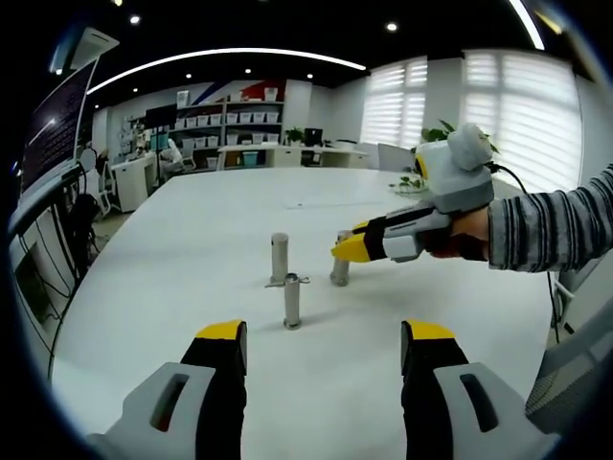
**Please tell me whether the spot at pixel (337, 94) or the spot at pixel (363, 120) is farther from the camera.**
the spot at pixel (337, 94)

**How far away from the viewer does the spot at pixel (312, 88) sit (cm)?**
456.2 centimetres

**Quick one: the spot at pixel (444, 322) or the spot at pixel (401, 291), which is farther out from the camera?**
the spot at pixel (401, 291)

